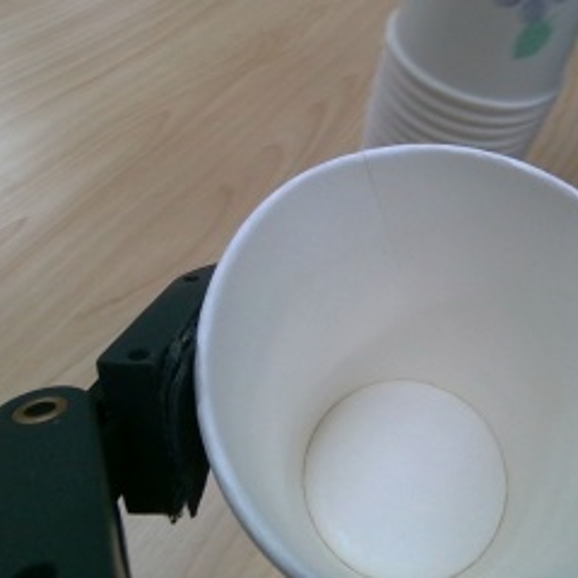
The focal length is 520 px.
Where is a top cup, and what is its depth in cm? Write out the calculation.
Location: (490, 46)
Endpoints: (403, 51), (569, 51)
Apparent size = 569 - 403 = 166 px
Actual size ≈ 5.8 cm
Distance = focal length * actual size / apparent size = 520 * 5.8 / 166 = 18.2 cm
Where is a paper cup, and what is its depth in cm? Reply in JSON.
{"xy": [449, 408], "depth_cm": 13.5}
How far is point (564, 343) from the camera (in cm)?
9.6
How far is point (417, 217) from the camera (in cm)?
9.7
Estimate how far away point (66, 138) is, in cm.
27.2
